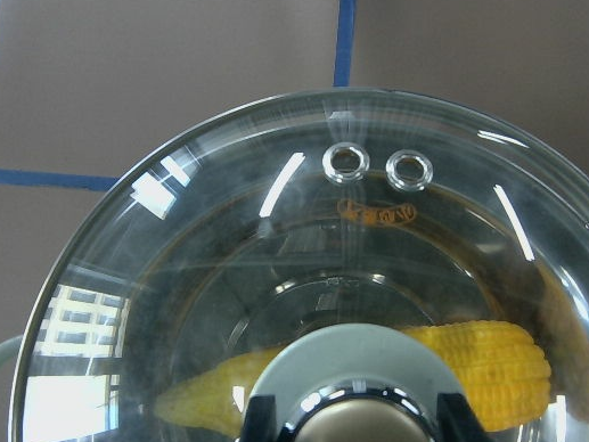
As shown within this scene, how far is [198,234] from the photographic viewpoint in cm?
23.2

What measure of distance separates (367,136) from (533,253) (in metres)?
0.086

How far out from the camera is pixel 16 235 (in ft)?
1.139

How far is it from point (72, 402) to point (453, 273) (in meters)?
0.183

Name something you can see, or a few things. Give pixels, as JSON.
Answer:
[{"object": "glass", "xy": [450, 229]}]

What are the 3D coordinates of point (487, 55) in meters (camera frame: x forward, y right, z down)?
(0.345, 0.128, -0.110)

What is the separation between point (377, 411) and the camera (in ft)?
0.451

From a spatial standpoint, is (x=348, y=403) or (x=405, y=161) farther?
(x=405, y=161)

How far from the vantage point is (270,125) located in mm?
217

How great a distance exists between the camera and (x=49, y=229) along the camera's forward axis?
34.6 centimetres

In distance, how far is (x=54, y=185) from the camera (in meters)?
0.350

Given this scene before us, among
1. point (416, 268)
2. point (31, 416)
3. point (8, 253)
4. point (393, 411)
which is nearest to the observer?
point (393, 411)

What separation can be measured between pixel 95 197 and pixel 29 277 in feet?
0.213

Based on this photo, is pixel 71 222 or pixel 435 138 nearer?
pixel 435 138

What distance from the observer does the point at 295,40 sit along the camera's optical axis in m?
0.354

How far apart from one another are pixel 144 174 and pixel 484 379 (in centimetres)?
16.8

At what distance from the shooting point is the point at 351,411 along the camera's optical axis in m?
0.138

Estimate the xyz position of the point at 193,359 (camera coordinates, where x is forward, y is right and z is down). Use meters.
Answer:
(0.247, -0.047, 0.064)
